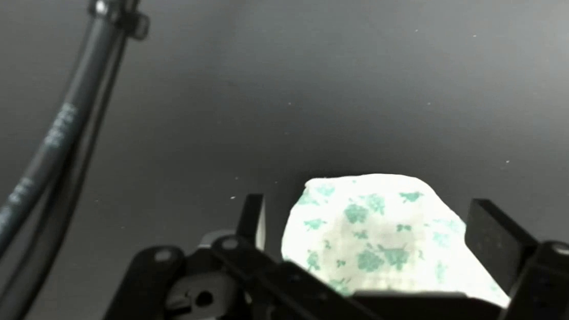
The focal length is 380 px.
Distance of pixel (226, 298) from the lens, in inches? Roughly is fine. The depth is 5 in.
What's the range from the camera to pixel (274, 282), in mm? 90 mm or so.
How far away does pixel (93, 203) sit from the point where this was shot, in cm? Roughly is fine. The depth is 23 cm.
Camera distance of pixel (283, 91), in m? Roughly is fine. Around 0.21 m.
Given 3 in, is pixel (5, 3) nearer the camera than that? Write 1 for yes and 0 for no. 0
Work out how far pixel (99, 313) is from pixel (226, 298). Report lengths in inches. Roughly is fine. Straight line: 8 in.
